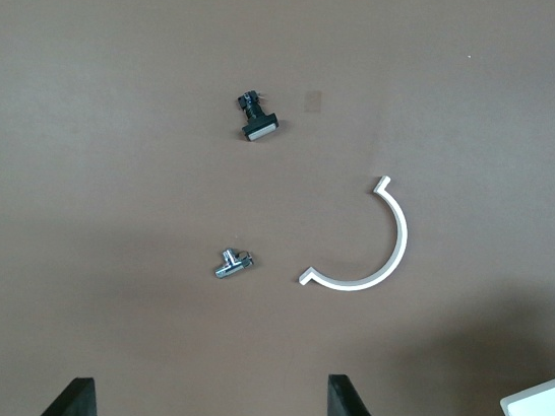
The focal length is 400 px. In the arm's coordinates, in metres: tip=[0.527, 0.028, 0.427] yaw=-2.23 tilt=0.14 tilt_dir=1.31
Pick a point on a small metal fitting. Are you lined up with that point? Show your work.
Small metal fitting: pixel (239, 262)
Spot straight below the gripper: (268, 237)
Error right in the image ≈ -0.044 m
Error up in the image ≈ -0.035 m
Image right, in the arm's axes = (cos(yaw), sin(yaw)) = (cos(-2.23), sin(-2.23)) = (-0.612, -0.790)
Image up, in the arm's axes = (-sin(yaw), cos(yaw)) = (0.790, -0.612)
Move = error right · image right + error up · image up = -0.044 · (-0.612, -0.790) + (-0.035) · (0.790, -0.612) = (-0.001, 0.056) m
Goal = tip + move = (0.527, 0.028) + (-0.001, 0.056) = (0.526, 0.084) m
Distance to move = √((-0.001)² + 0.056²) = 0.056 m
Lined up (within 0.02 m)? 0.056 ≥ 0.02, so no
